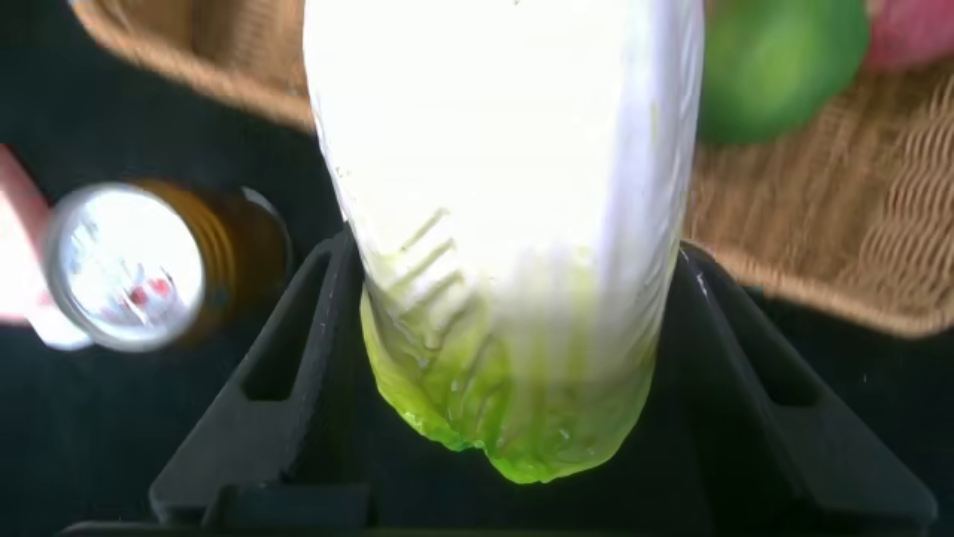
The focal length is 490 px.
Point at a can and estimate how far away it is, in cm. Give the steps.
Location: (167, 255)
Edge pixels: (166, 182), (166, 343)
Apparent size = 343 − 182 = 161 px
Actual size ≈ 6.1 cm
Distance from the camera = focal length × actual size / apparent size = 490 × 6.1 / 161 = 18.6 cm
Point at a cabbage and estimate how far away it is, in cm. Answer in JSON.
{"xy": [504, 106], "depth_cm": 8.0}
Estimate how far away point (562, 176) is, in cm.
8.2
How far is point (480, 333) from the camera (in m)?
0.096
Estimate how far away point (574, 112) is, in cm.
7.9
